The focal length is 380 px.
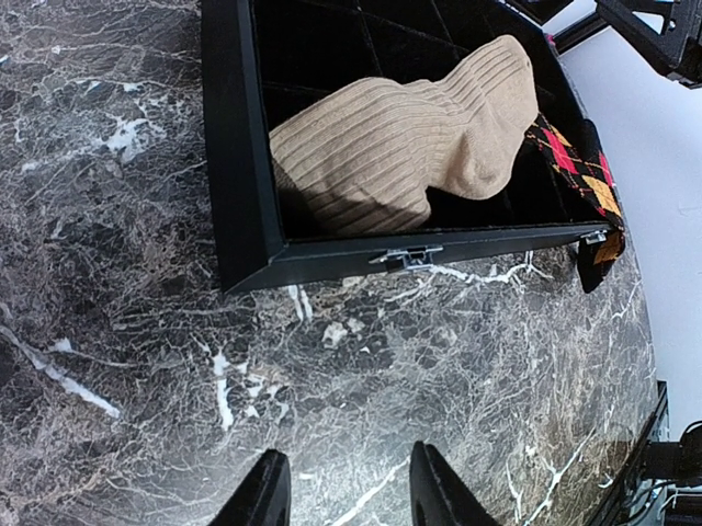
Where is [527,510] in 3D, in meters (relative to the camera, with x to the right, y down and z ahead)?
(0.168, 0.223, 0.263)

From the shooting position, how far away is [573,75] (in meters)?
0.607

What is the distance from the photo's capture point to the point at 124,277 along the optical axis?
0.526 feet

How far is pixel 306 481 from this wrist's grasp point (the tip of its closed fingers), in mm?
115

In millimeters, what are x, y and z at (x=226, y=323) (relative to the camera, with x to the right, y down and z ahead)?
(-58, 30, 181)

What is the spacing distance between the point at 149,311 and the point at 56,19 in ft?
0.657

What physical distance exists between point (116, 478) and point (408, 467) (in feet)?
0.559

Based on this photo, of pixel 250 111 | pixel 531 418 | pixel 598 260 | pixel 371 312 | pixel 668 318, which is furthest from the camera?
pixel 668 318

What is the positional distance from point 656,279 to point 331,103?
2.291 ft

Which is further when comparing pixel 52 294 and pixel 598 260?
pixel 598 260

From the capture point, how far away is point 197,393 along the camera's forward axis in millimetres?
166

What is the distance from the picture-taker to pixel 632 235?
57.1 centimetres

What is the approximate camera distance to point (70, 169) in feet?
0.506

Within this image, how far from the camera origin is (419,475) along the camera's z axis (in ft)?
0.255

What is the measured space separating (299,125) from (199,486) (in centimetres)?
18.5

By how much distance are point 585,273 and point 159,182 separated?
396mm

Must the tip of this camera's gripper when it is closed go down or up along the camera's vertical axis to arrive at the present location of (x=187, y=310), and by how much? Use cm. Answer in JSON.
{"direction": "up", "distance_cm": 2.9}

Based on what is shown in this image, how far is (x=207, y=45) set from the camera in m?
0.188

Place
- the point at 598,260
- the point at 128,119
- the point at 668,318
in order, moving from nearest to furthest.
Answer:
the point at 128,119
the point at 598,260
the point at 668,318

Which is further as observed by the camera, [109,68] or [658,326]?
[658,326]

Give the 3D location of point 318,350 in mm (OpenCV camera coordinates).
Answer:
(-13, 47, 203)

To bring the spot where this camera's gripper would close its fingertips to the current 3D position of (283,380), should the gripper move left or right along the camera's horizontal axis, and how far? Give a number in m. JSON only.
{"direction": "left", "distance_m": 0.033}

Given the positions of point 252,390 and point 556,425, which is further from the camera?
point 556,425

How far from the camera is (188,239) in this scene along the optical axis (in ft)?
0.591

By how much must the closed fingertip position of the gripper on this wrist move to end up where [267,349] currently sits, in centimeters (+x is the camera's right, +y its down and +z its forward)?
(-4.1, -0.8, 9.9)

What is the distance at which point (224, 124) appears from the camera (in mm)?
158

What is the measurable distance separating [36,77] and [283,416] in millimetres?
239
